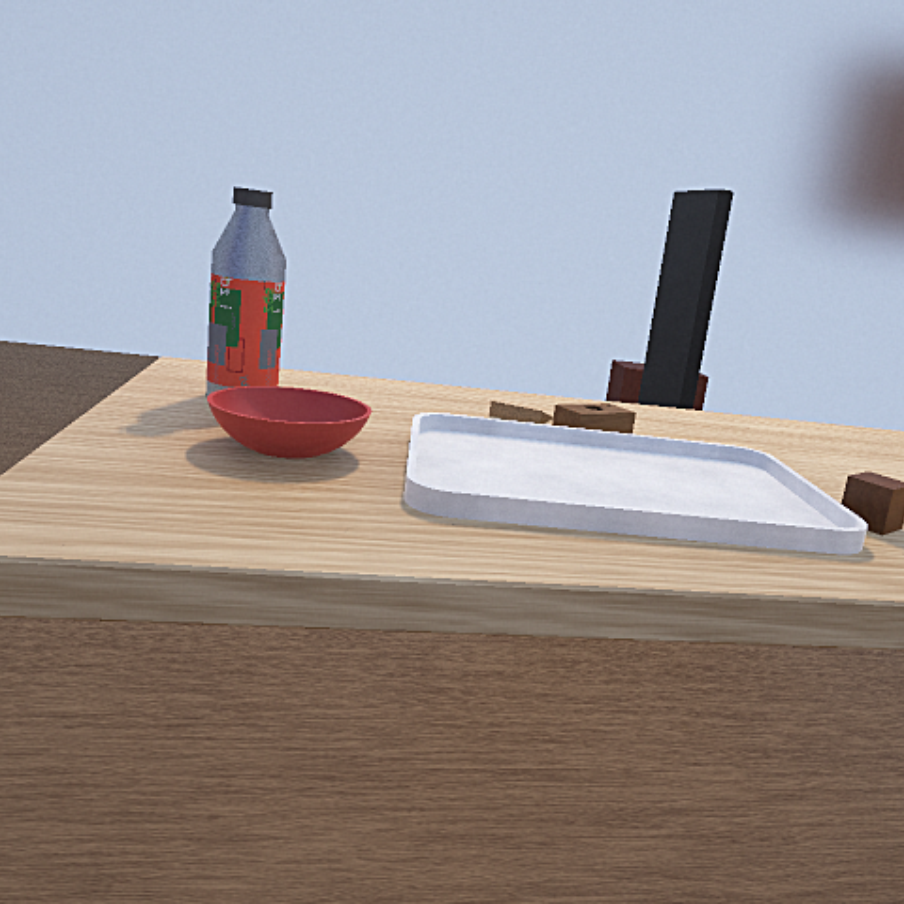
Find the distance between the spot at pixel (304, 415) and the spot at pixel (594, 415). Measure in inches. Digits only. 10
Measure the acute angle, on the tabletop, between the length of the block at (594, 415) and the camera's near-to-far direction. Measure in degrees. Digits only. 55
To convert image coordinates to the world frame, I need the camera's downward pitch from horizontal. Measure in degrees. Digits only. 15
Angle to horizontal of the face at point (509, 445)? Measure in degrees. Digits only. 1
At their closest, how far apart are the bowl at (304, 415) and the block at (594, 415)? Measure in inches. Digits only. 8
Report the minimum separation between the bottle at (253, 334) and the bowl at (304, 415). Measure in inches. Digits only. 3
